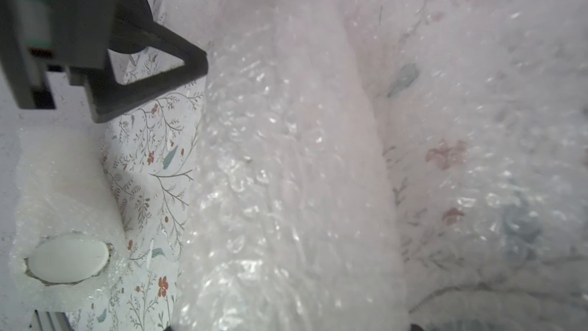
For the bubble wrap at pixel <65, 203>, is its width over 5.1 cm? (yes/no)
Yes
